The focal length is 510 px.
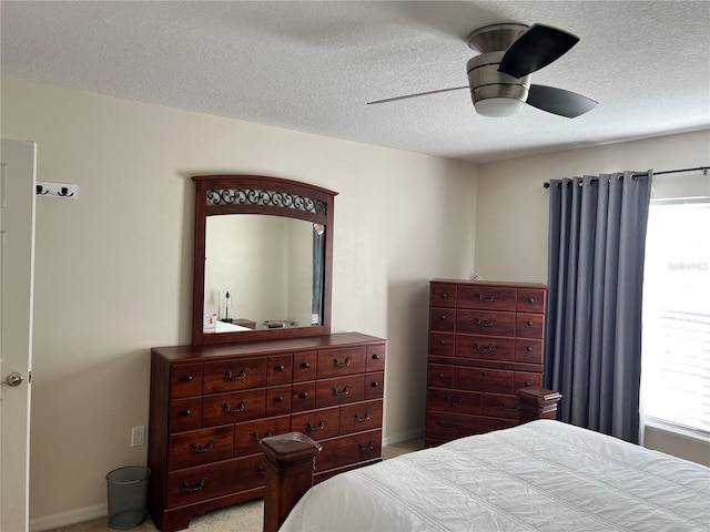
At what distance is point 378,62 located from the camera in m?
2.38

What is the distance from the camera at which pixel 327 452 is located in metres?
3.50

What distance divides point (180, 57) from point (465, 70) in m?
1.34

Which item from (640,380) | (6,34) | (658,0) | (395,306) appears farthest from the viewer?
(395,306)

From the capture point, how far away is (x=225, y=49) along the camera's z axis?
2283 mm

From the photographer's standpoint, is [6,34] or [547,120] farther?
[547,120]

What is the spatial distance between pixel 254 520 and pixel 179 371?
1020 millimetres

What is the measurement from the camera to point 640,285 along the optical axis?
143 inches

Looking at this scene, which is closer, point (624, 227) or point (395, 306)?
point (624, 227)

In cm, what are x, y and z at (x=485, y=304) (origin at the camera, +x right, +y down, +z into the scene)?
(102, 30, 402)

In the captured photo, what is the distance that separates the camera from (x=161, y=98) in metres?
3.04

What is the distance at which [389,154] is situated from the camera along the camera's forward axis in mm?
4316

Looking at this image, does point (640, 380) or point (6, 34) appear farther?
point (640, 380)

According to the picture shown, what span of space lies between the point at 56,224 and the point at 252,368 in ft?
4.59

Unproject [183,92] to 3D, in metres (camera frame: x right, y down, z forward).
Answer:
(-0.97, -0.99, 2.92)

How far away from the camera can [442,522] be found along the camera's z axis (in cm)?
164

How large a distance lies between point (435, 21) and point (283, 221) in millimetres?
2038

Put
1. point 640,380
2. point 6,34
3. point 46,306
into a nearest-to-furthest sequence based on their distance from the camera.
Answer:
point 6,34 → point 46,306 → point 640,380

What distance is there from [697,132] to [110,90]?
375 cm

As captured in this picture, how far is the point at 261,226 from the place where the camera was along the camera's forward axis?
11.9 feet

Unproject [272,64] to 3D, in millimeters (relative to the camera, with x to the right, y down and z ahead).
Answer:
(-395, -963, 2451)

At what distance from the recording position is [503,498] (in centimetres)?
182

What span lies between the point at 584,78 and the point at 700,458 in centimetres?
266
